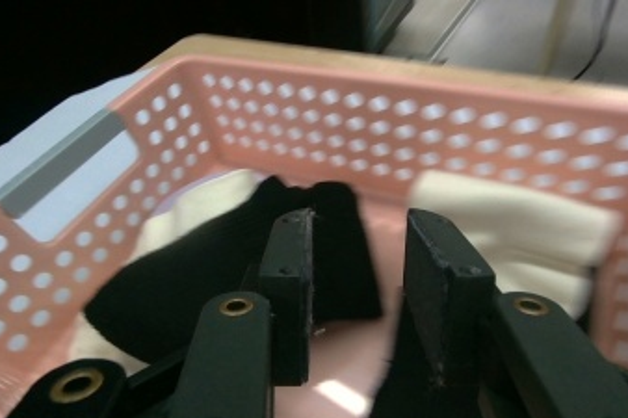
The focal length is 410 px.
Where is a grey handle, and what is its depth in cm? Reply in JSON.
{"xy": [51, 169], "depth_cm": 21.0}
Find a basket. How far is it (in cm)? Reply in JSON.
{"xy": [305, 121], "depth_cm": 25.2}
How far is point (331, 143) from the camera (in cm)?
25.6
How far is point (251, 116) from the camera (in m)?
0.27
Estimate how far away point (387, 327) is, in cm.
20.5
